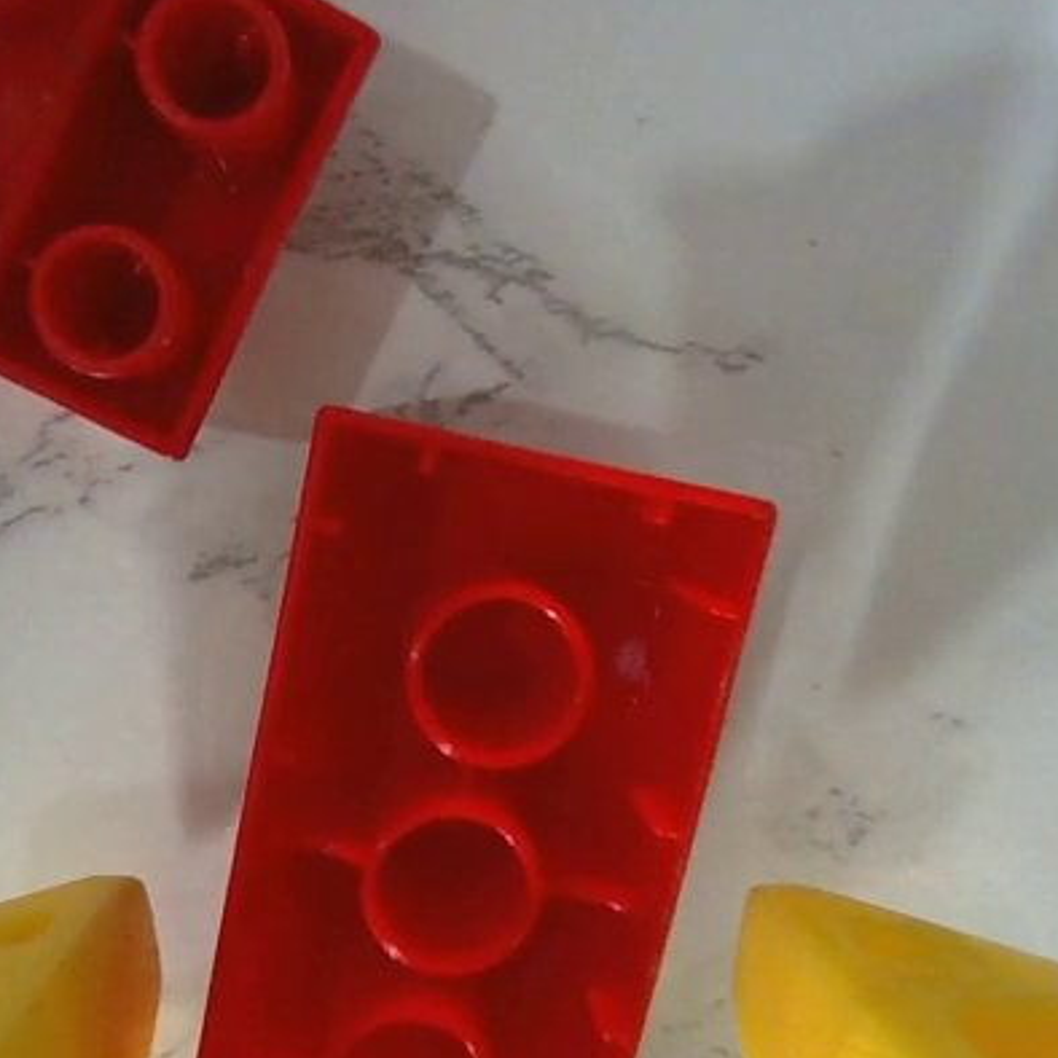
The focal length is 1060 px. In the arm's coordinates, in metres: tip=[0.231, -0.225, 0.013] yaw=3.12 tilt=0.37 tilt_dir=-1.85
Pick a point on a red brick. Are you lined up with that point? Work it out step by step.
Red brick: pixel (482, 855)
Where the gripper would land: (447, 935)
Offset right in the image ~ 0.001 m
Offset up in the image ~ 0.015 m
Image right, in the arm's axes = (cos(yaw), sin(yaw)) = (cos(3.12), sin(3.12)) = (-1.000, 0.022)
Image up, in the arm's axes = (-sin(yaw), cos(yaw)) = (-0.022, -1.000)
Move = offset right * image right + offset up * image up = 0.001 * (-1.000, 0.022) + 0.015 * (-0.022, -1.000) = (-0.001, -0.015) m
Goal = tip + move = (0.231, -0.225) + (-0.001, -0.015) = (0.230, -0.240) m
Length of the move = sqrt((-0.001)**2 + (-0.015)**2) = 0.015 m
Lined up (within 0.02 m)? 0.015 < 0.02, so yes
